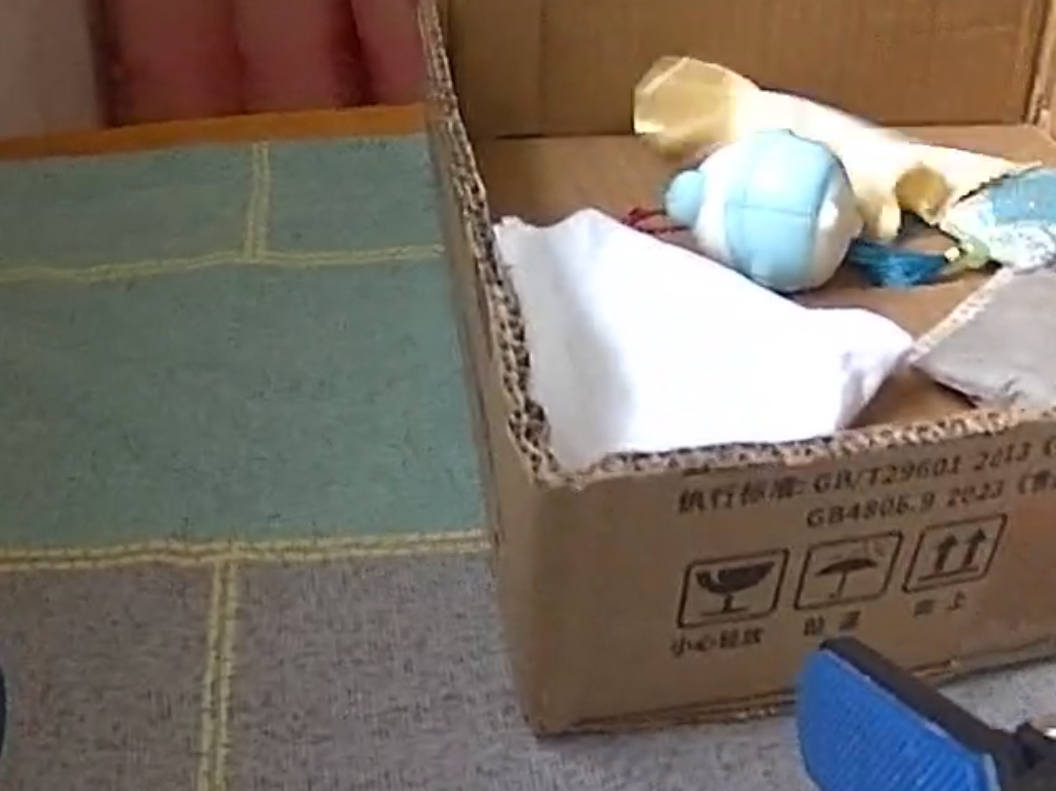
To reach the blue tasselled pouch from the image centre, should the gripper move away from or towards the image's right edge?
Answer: Towards
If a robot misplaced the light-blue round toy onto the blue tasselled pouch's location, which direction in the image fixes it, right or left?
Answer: Left
